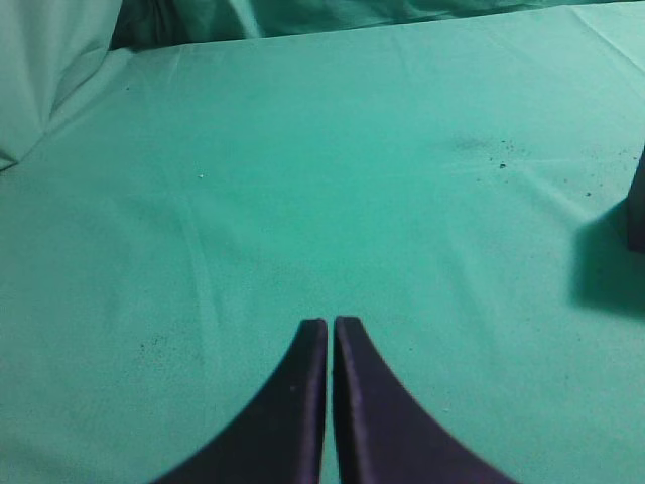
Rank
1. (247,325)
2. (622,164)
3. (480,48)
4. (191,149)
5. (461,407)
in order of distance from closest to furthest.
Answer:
(461,407) < (247,325) < (622,164) < (191,149) < (480,48)

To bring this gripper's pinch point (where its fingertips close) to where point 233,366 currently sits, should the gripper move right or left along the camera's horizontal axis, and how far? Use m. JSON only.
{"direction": "left", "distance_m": 0.054}

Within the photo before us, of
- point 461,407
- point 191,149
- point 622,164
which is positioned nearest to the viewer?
point 461,407

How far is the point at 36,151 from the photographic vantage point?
47.4cm

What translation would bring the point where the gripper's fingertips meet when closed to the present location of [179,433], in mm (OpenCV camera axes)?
(-77, 77, 142)

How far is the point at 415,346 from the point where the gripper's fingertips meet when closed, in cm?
17.4

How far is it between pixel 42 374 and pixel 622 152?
0.44 m

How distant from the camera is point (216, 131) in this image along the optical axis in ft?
1.56

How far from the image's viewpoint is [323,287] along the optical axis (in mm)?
322

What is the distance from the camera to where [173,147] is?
46.1 cm

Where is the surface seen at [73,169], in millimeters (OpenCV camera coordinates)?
(-223, -50, 448)

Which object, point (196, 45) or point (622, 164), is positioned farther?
point (196, 45)

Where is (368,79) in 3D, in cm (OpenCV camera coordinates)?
(4.8, -15.3, 52.0)

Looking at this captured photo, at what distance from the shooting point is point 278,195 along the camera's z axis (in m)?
0.40

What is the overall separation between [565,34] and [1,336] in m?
0.60

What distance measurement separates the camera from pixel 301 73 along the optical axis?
21.41 inches

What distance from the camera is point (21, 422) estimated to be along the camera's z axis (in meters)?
0.28

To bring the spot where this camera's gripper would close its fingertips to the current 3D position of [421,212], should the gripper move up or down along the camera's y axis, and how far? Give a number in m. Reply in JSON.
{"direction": "up", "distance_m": 0.042}

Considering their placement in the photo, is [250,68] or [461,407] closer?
[461,407]

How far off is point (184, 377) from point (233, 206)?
0.483ft

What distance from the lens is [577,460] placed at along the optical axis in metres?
0.23

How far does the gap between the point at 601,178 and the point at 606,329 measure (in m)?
0.14

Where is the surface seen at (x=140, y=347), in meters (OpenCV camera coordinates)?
(-0.111, 0.075, 0.305)

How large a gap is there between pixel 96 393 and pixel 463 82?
0.42 m

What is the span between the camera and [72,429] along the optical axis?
0.27 metres

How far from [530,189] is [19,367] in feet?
1.20
